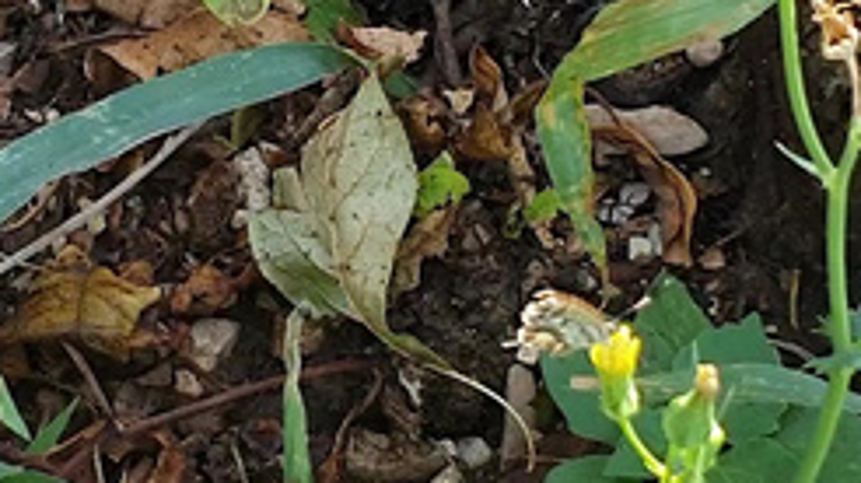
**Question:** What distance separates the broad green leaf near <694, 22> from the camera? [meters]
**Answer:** 0.636 m

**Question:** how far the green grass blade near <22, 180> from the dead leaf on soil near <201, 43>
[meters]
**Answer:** 0.173 m

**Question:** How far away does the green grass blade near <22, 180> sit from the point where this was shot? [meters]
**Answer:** 0.695 m

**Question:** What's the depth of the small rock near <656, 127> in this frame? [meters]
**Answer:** 0.851 m

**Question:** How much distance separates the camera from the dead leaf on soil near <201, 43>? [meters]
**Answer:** 0.859 m

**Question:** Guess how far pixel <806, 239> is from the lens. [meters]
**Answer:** 0.820 m

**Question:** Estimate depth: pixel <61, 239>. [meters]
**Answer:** 0.827 m

